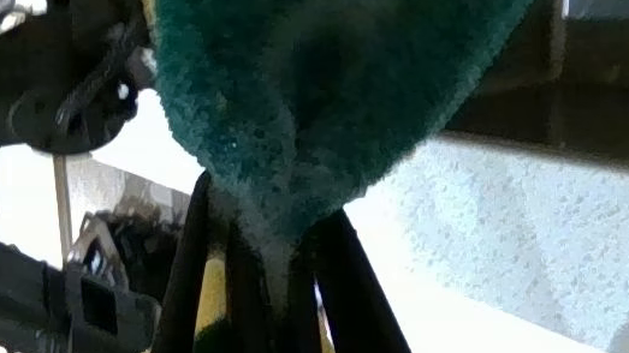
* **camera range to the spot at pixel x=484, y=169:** 482 mm
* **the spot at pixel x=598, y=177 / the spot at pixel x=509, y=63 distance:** 245 mm
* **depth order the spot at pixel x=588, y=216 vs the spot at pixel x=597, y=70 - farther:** The spot at pixel x=597, y=70
